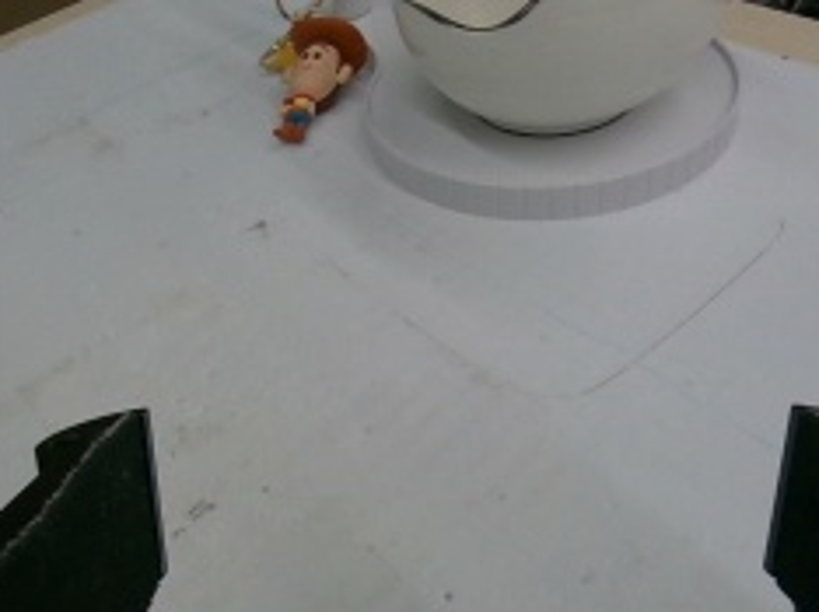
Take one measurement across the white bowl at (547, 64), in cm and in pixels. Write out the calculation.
True span ≈ 10.4 cm
Opposite edges: (418, 66), (691, 66)
Span in pixels = 691 - 418 = 273 px
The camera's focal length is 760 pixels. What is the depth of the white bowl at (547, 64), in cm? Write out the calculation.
Distance from the camera = focal length * true span / span in pixels = 760 * 10.4 / 273 = 29.0 cm
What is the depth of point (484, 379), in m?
0.254
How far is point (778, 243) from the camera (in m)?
0.279
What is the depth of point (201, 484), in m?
0.242
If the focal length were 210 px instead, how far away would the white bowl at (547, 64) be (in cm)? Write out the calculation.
Distance from the camera = focal length * true span / span in pixels = 210 * 10.4 / 273 = 8.0 cm
